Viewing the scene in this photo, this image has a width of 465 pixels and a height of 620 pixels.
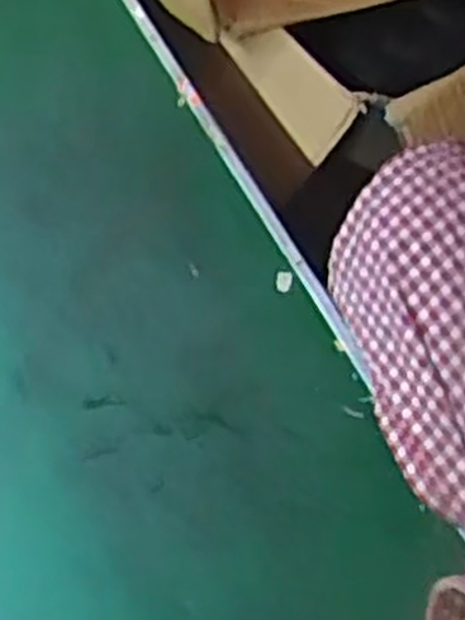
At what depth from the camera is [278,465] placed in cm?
61.2

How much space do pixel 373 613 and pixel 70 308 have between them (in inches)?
10.44

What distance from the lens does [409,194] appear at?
61.2 centimetres

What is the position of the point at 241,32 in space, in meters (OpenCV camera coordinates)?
(0.008, -0.229, 0.775)

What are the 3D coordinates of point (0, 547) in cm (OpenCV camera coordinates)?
(-13.8, 13.9, 58.8)

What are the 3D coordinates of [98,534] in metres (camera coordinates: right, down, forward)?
(-0.081, 0.133, 0.595)

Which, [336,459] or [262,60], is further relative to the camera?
[262,60]

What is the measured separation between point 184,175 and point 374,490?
25.6 cm

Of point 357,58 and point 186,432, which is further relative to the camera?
point 357,58

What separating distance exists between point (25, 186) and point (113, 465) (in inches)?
8.46

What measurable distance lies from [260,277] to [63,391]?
0.154m

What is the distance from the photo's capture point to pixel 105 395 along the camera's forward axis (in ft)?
2.061

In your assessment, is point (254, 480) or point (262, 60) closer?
point (254, 480)

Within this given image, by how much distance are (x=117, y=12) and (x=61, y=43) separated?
0.055 metres

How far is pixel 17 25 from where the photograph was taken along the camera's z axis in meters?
0.737

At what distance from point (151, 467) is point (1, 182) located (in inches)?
9.23

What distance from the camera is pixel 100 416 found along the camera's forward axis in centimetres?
62.2

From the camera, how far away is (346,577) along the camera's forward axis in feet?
1.920

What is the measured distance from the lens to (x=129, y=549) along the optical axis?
594 mm

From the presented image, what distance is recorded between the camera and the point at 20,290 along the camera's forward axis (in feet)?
2.156

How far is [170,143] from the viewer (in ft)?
2.323
